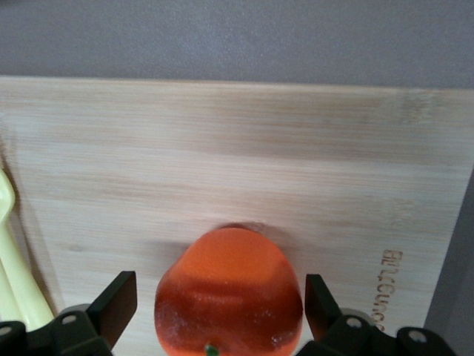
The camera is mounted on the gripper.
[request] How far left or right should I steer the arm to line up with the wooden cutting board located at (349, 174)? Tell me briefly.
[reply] Looks like 6.8 centimetres to the right.
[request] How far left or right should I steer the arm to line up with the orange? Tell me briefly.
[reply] Looks like 0.6 centimetres to the right.
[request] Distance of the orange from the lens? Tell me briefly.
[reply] It's 12.1 centimetres away.
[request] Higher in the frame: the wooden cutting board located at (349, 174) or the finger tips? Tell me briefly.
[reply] The wooden cutting board located at (349, 174) is higher in the frame.
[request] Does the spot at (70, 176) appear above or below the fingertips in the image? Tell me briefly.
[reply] In the image, the spot at (70, 176) is above the fingertips.
